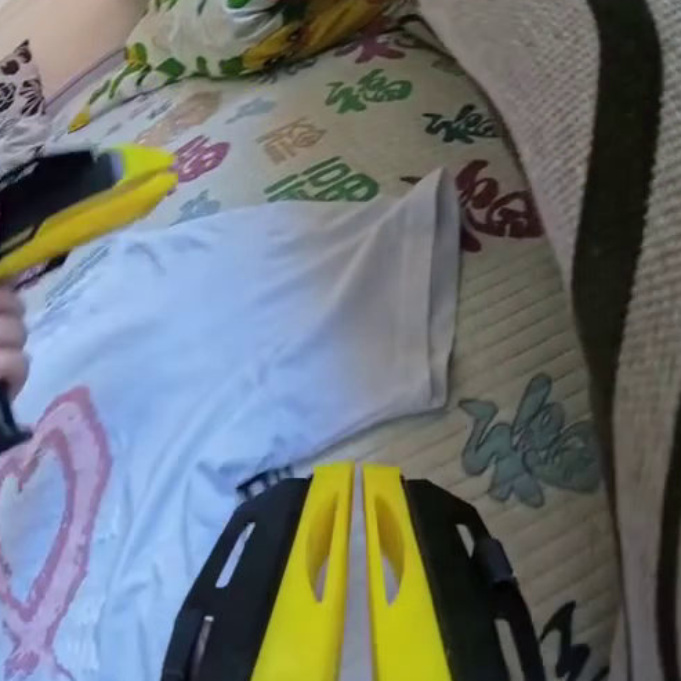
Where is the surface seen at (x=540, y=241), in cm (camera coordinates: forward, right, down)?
(27.6, 14.5, -8.3)

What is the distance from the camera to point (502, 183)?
1.045 feet

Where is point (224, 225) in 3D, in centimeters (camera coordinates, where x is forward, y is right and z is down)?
(36.7, -10.7, -11.2)

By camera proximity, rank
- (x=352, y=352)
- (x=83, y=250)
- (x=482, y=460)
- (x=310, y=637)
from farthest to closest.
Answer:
1. (x=83, y=250)
2. (x=352, y=352)
3. (x=482, y=460)
4. (x=310, y=637)

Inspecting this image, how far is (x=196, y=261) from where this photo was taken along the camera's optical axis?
0.350 meters

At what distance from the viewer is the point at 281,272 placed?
313 mm

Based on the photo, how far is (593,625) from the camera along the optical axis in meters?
0.140

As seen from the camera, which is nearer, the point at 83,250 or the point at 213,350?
the point at 213,350

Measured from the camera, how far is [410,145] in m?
0.369

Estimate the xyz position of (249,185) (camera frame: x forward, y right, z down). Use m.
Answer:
(0.393, -0.090, -0.160)

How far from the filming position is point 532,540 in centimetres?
17.2

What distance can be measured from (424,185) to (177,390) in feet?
0.817

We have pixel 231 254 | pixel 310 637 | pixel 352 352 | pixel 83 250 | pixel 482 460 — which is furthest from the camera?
pixel 83 250

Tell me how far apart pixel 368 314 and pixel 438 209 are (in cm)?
11.0

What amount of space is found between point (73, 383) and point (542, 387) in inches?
15.23

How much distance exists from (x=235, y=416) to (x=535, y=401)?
0.191m

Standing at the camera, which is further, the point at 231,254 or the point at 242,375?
the point at 231,254

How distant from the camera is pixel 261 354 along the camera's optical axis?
0.276 m

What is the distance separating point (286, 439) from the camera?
238 mm

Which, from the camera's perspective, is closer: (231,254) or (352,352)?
(352,352)

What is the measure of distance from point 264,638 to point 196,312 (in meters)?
0.289

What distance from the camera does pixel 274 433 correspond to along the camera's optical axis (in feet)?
0.797

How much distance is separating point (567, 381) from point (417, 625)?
0.202 metres
